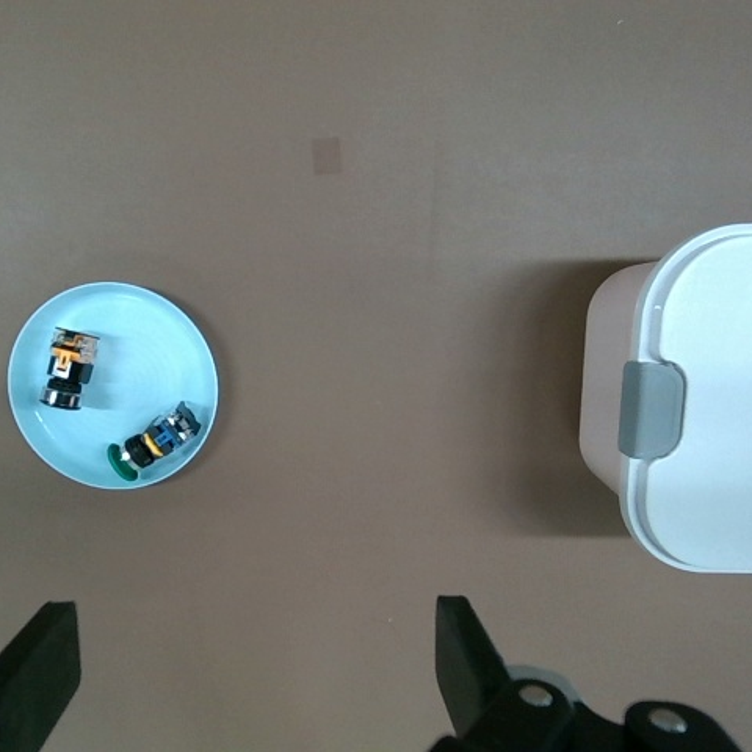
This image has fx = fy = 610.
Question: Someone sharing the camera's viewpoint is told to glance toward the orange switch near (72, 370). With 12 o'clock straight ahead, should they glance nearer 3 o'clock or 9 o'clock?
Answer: 9 o'clock

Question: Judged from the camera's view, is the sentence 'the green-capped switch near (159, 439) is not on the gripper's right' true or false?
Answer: true

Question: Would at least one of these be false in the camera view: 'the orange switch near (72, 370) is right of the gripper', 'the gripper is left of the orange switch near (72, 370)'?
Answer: yes

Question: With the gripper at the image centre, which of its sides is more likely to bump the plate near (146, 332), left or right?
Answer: left

